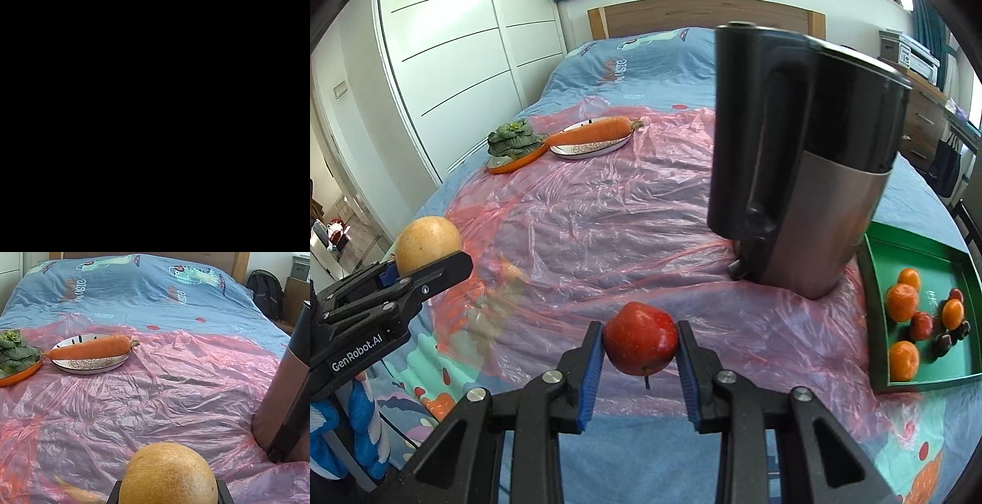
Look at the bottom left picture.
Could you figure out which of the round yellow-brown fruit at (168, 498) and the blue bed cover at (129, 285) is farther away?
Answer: The blue bed cover
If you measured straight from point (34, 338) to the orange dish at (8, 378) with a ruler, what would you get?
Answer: 20.0 centimetres
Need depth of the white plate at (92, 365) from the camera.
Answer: 47.8 centimetres
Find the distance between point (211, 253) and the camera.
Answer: 161.7 centimetres
